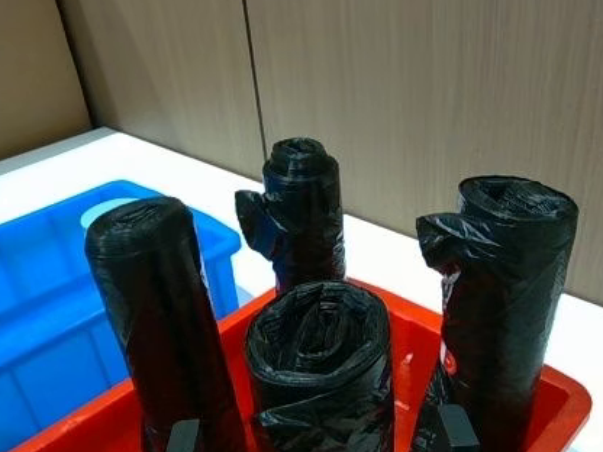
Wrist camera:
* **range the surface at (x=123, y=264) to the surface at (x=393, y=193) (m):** 0.34
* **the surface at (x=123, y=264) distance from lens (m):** 0.22
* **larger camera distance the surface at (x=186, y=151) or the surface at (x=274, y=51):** surface at (x=186, y=151)
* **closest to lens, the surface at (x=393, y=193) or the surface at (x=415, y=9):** surface at (x=415, y=9)
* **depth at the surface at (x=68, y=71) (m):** 0.86
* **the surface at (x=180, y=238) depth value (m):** 0.22
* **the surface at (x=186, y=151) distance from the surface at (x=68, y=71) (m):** 0.26
